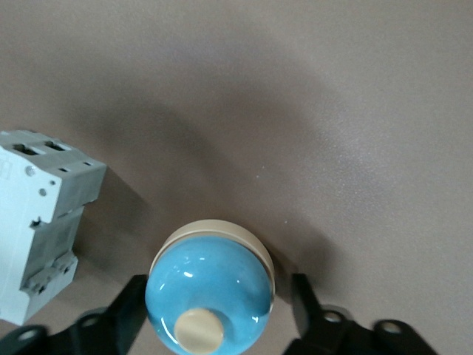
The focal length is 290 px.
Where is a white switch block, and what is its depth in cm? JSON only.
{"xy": [49, 179], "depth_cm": 11.1}
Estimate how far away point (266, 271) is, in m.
0.132
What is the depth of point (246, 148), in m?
0.137
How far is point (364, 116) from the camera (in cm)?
13.1
